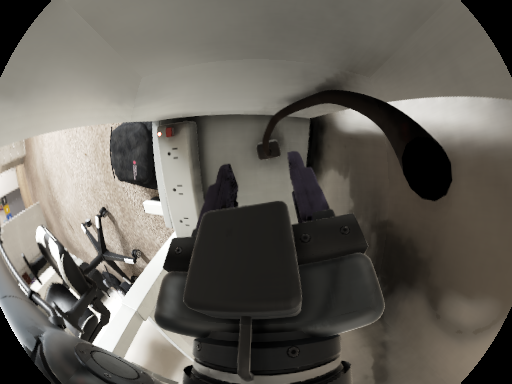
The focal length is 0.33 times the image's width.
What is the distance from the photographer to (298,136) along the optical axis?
20.5 cm

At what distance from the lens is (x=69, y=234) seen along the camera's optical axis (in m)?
1.09

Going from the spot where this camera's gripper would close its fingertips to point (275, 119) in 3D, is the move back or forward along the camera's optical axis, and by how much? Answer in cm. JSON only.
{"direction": "back", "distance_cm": 5.0}

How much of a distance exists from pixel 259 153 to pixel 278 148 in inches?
0.86

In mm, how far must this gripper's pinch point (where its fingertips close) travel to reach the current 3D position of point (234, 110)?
68

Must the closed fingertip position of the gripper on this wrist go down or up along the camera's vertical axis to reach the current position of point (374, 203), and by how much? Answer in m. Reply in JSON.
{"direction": "down", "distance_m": 0.028}

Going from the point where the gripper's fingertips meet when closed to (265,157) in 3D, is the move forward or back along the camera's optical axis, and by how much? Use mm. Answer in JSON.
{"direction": "forward", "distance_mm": 28}

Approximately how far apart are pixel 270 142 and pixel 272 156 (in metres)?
0.02

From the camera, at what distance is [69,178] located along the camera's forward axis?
0.79m

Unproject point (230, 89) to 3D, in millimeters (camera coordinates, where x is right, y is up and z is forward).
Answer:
(-12, 49, 70)

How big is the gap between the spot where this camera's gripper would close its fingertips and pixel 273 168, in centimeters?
7.0

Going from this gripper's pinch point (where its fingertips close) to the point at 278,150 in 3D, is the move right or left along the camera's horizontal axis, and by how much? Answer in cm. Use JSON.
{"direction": "right", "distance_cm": 2.0}

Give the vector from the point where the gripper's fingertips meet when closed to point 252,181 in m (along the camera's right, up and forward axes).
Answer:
(-0.010, -0.006, 0.075)

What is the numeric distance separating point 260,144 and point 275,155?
21 mm

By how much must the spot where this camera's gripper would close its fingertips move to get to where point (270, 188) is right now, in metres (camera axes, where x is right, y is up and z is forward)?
(0.015, -0.016, 0.077)

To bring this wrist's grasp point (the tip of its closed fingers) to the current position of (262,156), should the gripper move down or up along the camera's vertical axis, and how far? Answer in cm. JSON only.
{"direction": "up", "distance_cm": 1.9}

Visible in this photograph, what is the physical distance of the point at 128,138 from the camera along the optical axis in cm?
51.2

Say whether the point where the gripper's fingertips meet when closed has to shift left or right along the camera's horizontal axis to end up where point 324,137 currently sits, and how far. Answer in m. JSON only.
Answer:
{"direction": "right", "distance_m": 0.084}

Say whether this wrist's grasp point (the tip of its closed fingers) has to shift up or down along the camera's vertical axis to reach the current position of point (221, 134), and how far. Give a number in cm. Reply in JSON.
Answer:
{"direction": "up", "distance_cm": 5.5}

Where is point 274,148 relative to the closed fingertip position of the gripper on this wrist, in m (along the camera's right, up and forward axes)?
(0.015, 0.027, 0.024)
